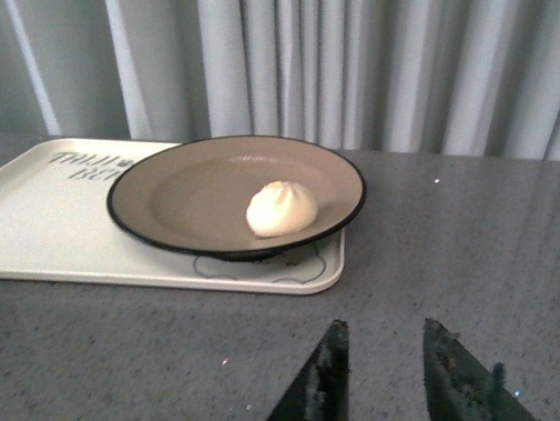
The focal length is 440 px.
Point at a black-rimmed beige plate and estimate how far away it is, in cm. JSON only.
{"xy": [183, 199], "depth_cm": 42.6}
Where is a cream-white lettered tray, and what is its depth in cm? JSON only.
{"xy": [50, 230], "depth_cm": 41.7}
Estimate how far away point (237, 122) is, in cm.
60.0
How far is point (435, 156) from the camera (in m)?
0.638
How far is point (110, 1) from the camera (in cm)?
50.6
